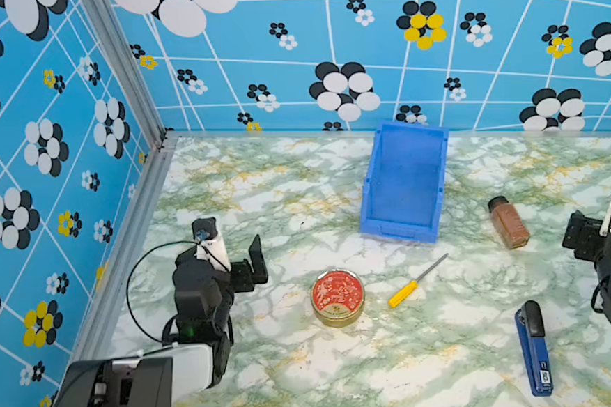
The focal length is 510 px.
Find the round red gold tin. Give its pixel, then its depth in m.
(338, 296), 0.920 m
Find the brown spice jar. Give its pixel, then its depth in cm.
(506, 218), 102.9 cm
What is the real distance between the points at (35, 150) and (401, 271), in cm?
66.8
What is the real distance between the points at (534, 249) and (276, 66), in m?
0.667
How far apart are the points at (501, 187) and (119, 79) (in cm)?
85.8
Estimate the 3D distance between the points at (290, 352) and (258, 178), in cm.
40.5
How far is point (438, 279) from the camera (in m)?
0.987
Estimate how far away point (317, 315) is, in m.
0.918
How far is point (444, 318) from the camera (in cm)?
93.1
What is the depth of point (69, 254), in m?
0.918
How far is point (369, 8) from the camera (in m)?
1.021
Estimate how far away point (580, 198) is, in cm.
110.6
